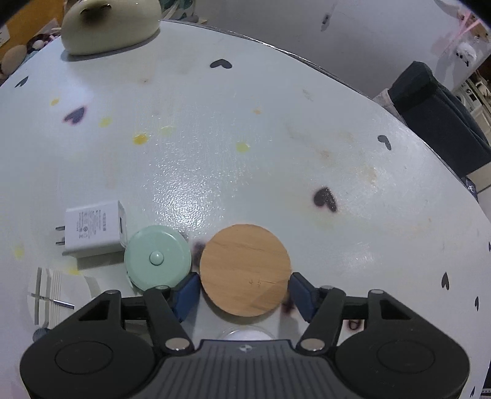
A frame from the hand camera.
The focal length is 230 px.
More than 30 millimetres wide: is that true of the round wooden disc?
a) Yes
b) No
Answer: a) Yes
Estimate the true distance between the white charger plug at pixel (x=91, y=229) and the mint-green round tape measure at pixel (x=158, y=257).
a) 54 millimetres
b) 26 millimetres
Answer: a) 54 millimetres
